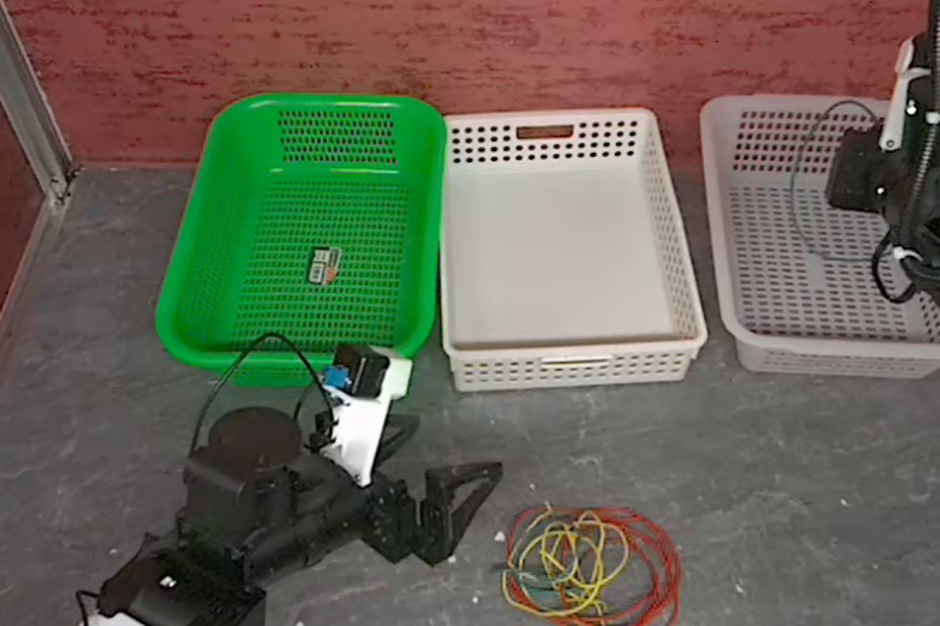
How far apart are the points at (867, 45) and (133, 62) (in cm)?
82.6
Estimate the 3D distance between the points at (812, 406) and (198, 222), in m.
0.660
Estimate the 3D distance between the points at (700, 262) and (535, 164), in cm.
27.3
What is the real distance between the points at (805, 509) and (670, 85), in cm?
49.9
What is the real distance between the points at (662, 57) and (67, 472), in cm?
75.9
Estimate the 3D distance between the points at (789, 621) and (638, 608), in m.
0.134
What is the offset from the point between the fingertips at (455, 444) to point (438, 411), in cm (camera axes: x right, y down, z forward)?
-2.7, 0.7, 23.2
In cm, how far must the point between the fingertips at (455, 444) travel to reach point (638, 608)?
24.4
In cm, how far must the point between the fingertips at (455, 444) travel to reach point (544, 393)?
25.7
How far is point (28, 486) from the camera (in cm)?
97.6
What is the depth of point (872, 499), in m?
0.978
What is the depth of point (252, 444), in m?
0.627
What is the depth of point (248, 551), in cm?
62.3
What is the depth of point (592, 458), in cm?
99.7
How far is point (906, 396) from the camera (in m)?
1.045
